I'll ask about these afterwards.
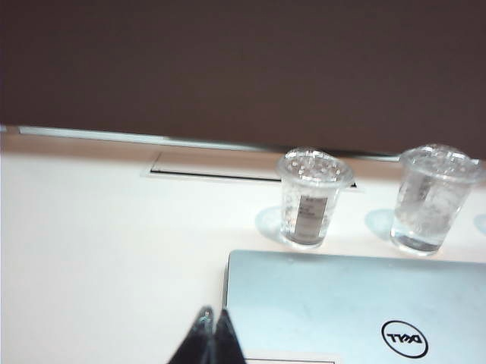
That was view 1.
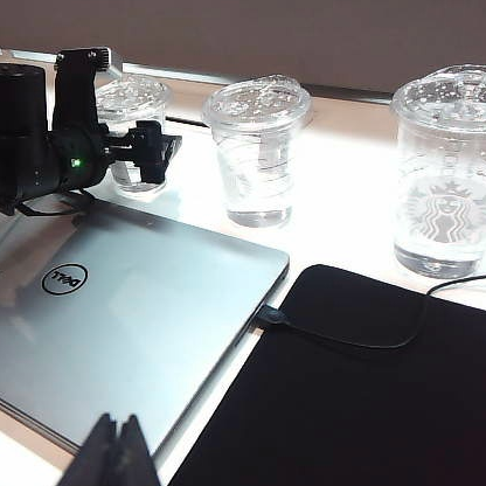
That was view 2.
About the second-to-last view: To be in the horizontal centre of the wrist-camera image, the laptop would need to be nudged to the left.
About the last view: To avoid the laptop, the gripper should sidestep right.
